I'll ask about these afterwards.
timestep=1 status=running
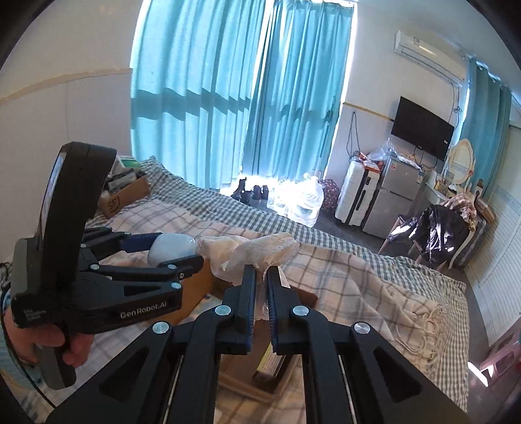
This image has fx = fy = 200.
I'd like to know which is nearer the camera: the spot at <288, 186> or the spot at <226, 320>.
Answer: the spot at <226, 320>
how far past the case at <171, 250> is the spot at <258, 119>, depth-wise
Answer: 1.89 m
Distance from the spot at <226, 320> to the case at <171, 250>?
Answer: 0.13 m
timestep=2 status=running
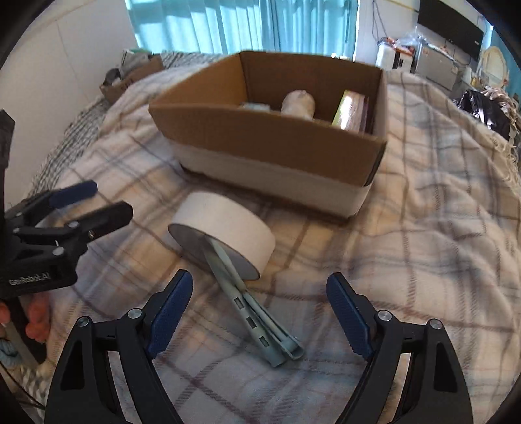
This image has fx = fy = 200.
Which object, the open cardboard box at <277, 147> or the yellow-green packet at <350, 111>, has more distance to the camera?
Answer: the yellow-green packet
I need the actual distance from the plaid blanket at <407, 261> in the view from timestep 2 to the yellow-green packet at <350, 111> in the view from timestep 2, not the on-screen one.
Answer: 0.15 m
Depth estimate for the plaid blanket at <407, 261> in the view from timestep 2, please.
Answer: 0.12 m
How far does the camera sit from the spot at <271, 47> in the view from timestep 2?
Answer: 1.58 m
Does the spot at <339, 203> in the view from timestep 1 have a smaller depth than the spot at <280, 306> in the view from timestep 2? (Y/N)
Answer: N
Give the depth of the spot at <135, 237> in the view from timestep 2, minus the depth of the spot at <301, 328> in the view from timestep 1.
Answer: 0.09 m
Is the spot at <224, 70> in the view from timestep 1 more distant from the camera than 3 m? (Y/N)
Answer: N
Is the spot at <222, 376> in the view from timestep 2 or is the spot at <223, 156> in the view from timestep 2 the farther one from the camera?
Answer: the spot at <223, 156> in the view from timestep 2
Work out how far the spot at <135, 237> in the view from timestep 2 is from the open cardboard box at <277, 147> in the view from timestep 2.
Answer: 0.15 m
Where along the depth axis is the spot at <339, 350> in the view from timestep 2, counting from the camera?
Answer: 0.09 m
